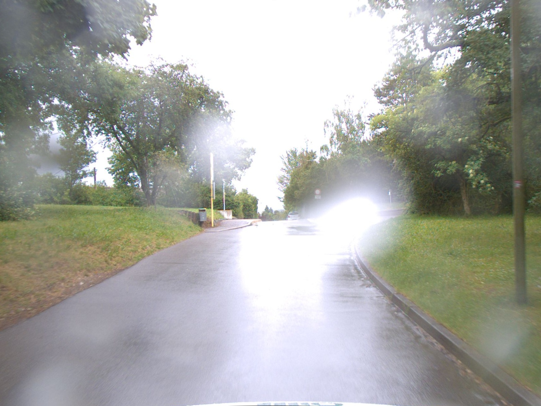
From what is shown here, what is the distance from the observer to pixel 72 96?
806 inches

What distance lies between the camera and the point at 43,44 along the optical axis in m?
8.93

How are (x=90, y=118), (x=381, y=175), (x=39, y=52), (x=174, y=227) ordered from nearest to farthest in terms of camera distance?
(x=39, y=52), (x=174, y=227), (x=90, y=118), (x=381, y=175)

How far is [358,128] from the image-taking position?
52441mm

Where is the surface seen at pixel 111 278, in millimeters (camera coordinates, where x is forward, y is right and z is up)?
(9926, -2889, -1303)

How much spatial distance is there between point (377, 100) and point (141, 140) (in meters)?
29.8

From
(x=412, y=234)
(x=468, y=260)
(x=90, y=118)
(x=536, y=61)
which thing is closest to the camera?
(x=468, y=260)

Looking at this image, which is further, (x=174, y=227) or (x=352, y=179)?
(x=352, y=179)

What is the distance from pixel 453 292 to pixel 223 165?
136ft

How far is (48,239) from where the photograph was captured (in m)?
11.9

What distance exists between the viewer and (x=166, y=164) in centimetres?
2402

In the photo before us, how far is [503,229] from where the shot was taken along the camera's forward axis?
15022 mm

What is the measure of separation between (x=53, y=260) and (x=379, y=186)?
160 ft

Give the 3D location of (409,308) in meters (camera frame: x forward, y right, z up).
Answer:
(7.41, 1.89, -1.36)

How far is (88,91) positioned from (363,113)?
33.4 metres

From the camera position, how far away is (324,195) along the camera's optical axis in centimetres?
5509

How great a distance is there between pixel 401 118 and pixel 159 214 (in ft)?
34.8

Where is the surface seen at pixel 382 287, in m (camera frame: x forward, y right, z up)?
(9.23, 1.89, -1.35)

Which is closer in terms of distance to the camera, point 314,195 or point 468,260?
point 468,260

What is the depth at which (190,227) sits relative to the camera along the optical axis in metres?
21.4

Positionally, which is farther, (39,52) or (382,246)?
(382,246)

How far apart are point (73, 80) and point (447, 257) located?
16456 mm

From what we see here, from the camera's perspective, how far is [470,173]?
72.2 feet
